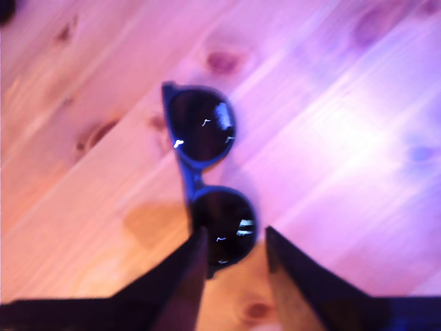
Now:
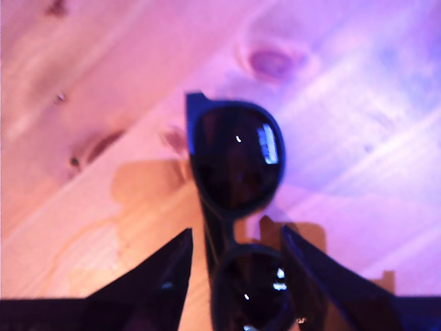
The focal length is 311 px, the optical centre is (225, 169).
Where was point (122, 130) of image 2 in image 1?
[117, 119]
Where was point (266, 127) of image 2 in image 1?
[222, 105]
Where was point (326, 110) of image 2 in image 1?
[263, 90]
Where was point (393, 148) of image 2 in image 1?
[310, 112]
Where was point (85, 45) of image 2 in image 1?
[86, 60]
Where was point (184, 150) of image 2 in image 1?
[164, 128]
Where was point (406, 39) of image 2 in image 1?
[311, 37]
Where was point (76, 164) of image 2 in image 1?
[82, 148]
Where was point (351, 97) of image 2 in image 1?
[279, 80]
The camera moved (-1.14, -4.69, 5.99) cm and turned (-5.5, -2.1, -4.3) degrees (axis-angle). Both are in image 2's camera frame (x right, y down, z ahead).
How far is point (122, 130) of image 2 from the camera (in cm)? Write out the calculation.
In image 1: (117, 119)
Lens distortion: small
Corrected for the turn = (117, 119) rotated by (5.5, 2.1, 4.3) degrees = (133, 81)
Parallax in y = 81 - 130 = -49 px
Pixels from centre = 81 - 169 = -88 px
Depth = (focal length * move down - pixels from centre * move ahead) / parallax = (311 * (-4.69) - (-88) * 5.99) / (-49) = (-1458.59 - (-527.12)) / (-49) = -931.47 / (-49) = 19.0 cm
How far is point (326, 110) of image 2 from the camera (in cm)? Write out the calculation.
In image 1: (263, 90)
Lens distortion: small
Corrected for the turn = (263, 90) rotated by (5.5, 2.1, 4.3) degrees = (283, 60)
Parallax in y = 60 - 110 = -50 px
Pixels from centre = 60 - 169 = -109 px
Depth = (focal length * move down - pixels from centre * move ahead) / parallax = (311 * (-4.69) - (-109) * 5.99) / (-50) = (-1458.59 - (-652.91)) / (-50) = -805.68 / (-50) = 16.1 cm
